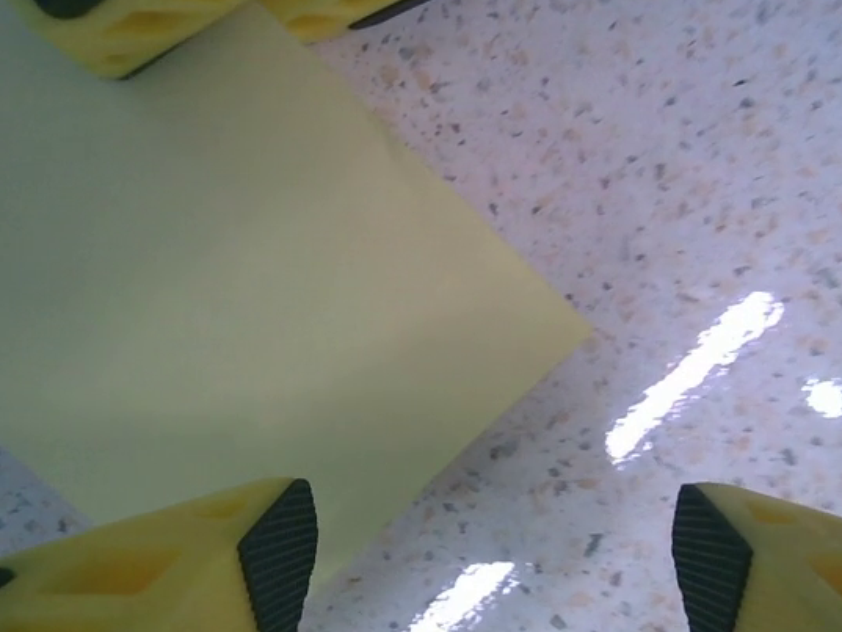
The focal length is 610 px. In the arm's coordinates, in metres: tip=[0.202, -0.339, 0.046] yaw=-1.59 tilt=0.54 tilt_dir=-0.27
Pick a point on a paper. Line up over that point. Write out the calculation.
Paper: pixel (253, 272)
Going straight down, the gripper lands at: (470, 456)
Offset right in the picture ≈ -0.045 m
Offset up in the picture ≈ 0.039 m
Picture right, in the arm's axes = (cos(yaw), sin(yaw)) = (cos(-1.59), sin(-1.59)) = (-0.019, -1.000)
Picture up, in the arm's axes = (-sin(yaw), cos(yaw)) = (1.000, -0.019)
Move = offset right × picture right + offset up × picture up = -0.045 × (-0.019, -1.000) + 0.039 × (1.000, -0.019) = (0.040, 0.044) m
New position = tip + move = (0.202, -0.339) + (0.040, 0.044) = (0.242, -0.295) m
Distance to move = √(0.040² + 0.044²) = 0.059 m
Lined up to begin with (within 0.02 m)? 0.059 ≥ 0.02, so no
